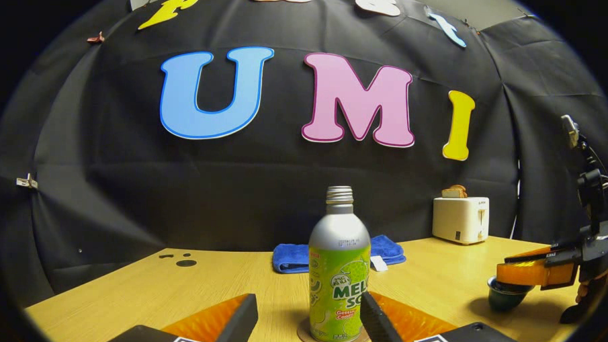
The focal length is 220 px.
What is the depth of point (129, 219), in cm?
43.4
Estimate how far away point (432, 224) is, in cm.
62.8
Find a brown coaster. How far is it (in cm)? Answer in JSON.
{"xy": [303, 330], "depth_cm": 19.5}
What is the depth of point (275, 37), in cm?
41.3
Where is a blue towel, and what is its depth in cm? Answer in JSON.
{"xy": [291, 252], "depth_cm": 45.6}
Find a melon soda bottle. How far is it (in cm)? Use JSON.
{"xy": [338, 244], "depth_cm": 16.1}
